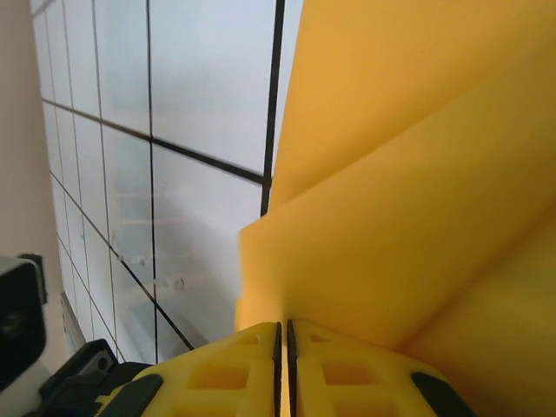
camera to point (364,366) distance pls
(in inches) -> 2.7in
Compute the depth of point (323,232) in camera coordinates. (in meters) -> 0.078m
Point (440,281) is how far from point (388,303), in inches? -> 0.5in
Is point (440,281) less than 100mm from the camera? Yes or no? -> yes
